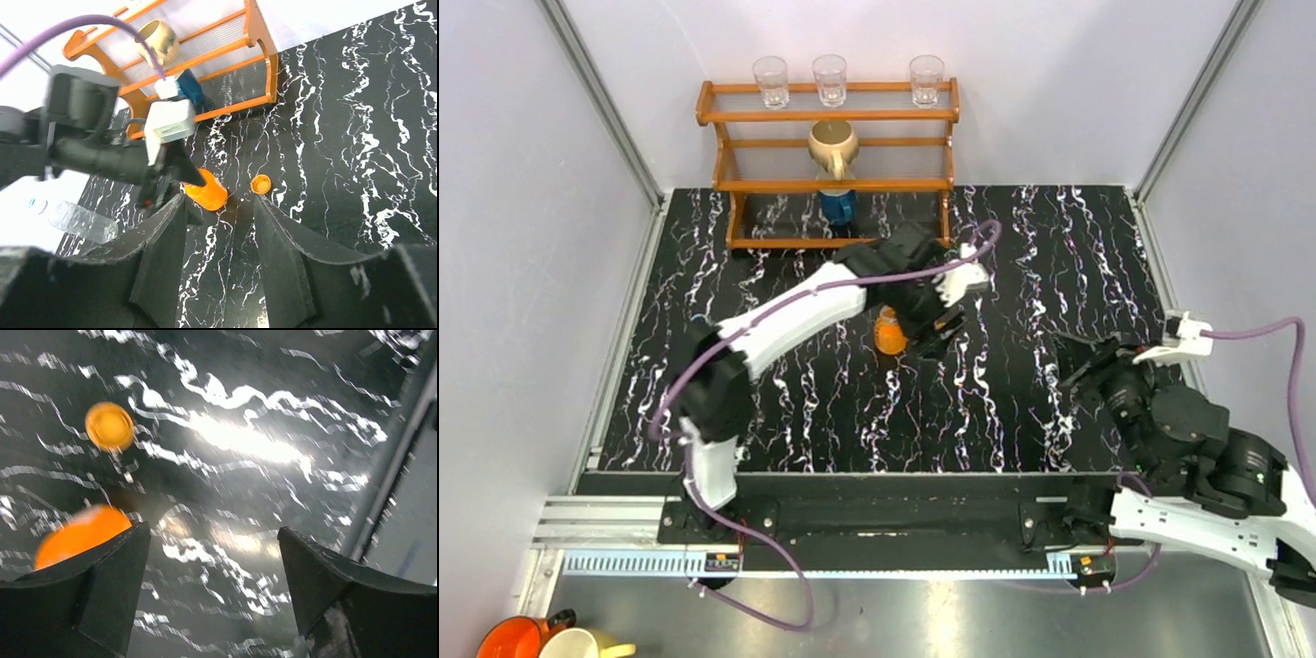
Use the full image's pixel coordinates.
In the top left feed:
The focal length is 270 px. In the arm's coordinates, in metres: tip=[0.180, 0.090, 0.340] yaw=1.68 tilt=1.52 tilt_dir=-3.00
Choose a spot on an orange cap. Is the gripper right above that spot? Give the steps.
Orange cap: pixel (259, 183)
Spot straight below the gripper: (338, 299)
Gap right in the picture ≈ -0.098 m
Gap up in the picture ≈ 0.224 m
Picture right, in the arm's axes = (cos(yaw), sin(yaw)) = (cos(1.68), sin(1.68)) = (-0.109, 0.994)
Picture up, in the arm's axes = (-sin(yaw), cos(yaw)) = (-0.994, -0.109)
Move = gap right · picture right + gap up · picture up = -0.098 · (-0.109, 0.994) + 0.224 · (-0.994, -0.109) = (-0.212, -0.122) m
New position = tip + move = (0.180, 0.090) + (-0.212, -0.122) = (-0.032, -0.032) m
Distance to move = √((-0.212)² + (-0.122)²) = 0.245 m
Lined up (within 0.02 m)? 0.245 ≥ 0.02, so no
